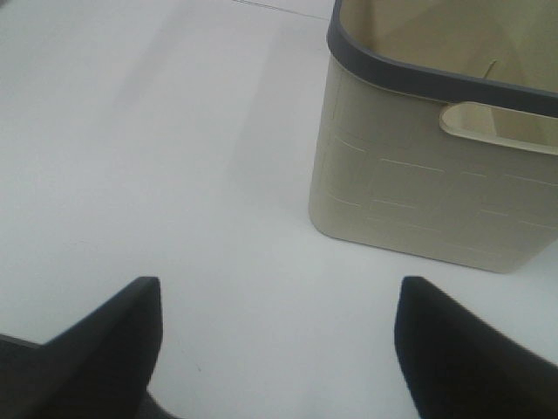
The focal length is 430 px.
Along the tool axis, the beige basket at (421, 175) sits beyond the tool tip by 20.7 centimeters.
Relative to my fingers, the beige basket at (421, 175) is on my right.
